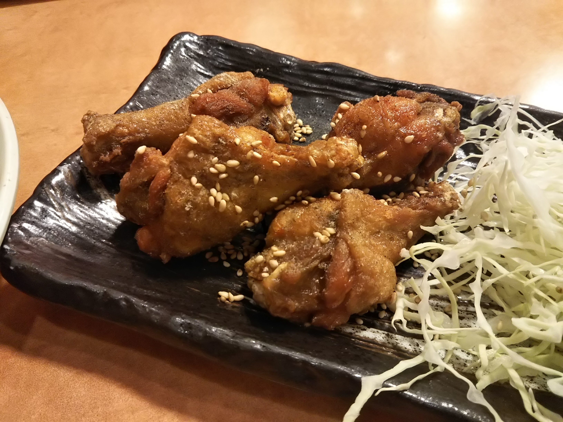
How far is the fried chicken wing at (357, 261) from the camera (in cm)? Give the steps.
Edge pixels: (245, 268), (459, 206)
Physical span ~ 7.7 cm
Apparent span = sqrt((459 - 245)**2 + (268 - 206)**2) = 223 px
Focal length ~ 490 px
Depth = focal length * physical span / apparent span = 490 * 7.7 / 223 = 16.9 cm
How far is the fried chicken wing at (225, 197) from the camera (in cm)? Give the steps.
Edge pixels: (136, 237), (353, 138)
Physical span ~ 8.8 cm
Apparent span = sqrt((353 - 136)**2 + (237 - 138)**2) = 239 px
Depth = focal length * physical span / apparent span = 490 * 8.8 / 239 = 18.0 cm
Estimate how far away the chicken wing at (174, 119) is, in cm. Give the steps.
Edge pixels: (83, 139), (292, 101)
Physical span ~ 9.0 cm
Apparent span = sqrt((292 - 83)**2 + (139 - 101)**2) = 212 px
Depth = focal length * physical span / apparent span = 490 * 9.0 / 212 = 20.8 cm
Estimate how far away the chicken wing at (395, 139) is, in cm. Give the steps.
Edge pixels: (329, 135), (463, 135)
Physical span ~ 5.5 cm
Apparent span = 463 - 329 = 134 px
Depth = focal length * physical span / apparent span = 490 * 5.5 / 134 = 20.1 cm
